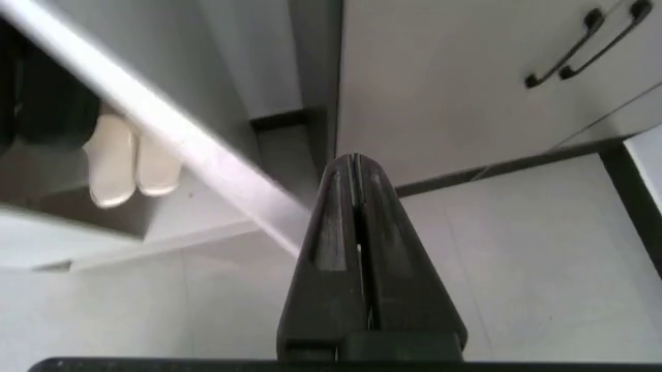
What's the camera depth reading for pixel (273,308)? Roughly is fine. 935 mm
